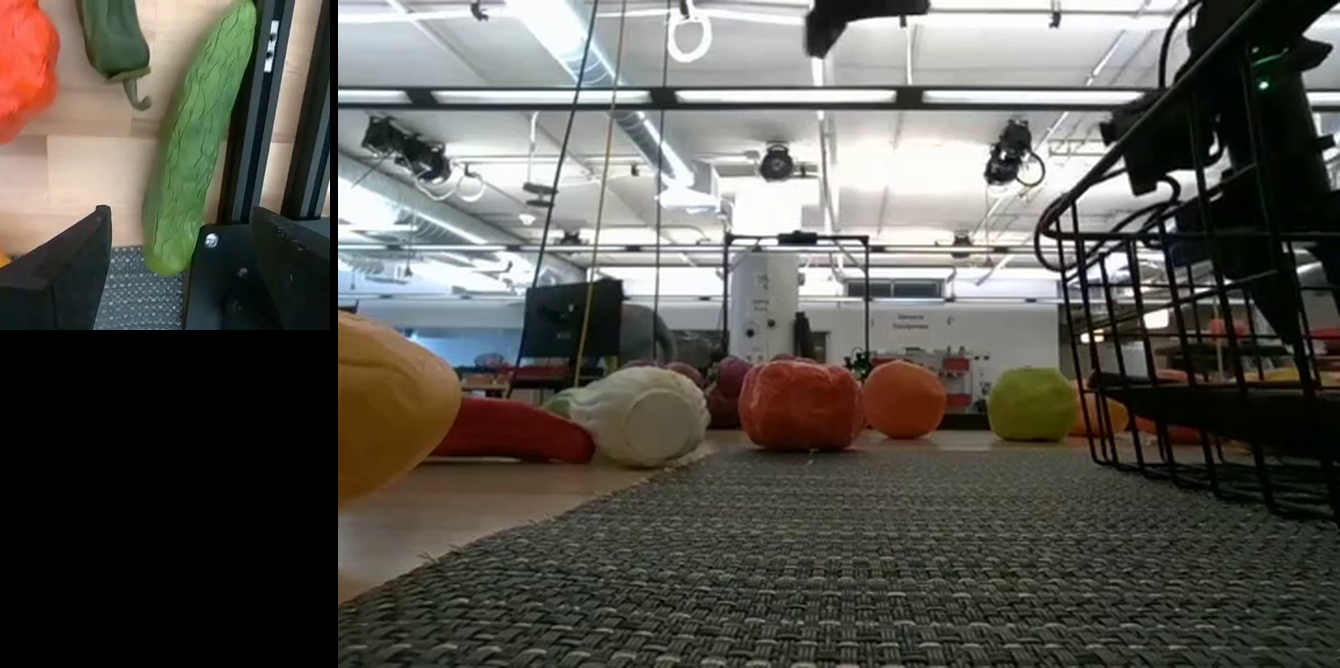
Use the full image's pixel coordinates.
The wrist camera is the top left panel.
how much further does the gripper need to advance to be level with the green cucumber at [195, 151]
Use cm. 6.8 cm
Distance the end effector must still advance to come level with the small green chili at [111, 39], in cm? 5.7 cm
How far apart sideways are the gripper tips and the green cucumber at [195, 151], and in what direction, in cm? right by 1.2 cm
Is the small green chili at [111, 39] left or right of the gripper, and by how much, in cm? left by 3.2 cm
